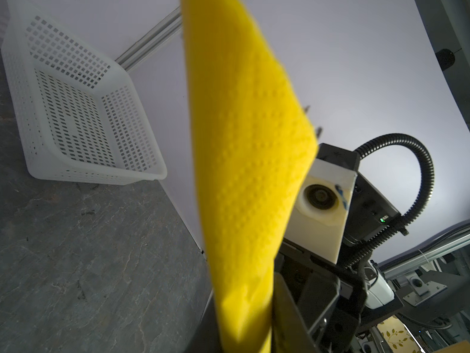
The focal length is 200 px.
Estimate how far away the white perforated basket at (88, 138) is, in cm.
46.7
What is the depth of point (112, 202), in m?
0.46
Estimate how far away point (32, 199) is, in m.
0.32
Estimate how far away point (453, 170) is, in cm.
64.8
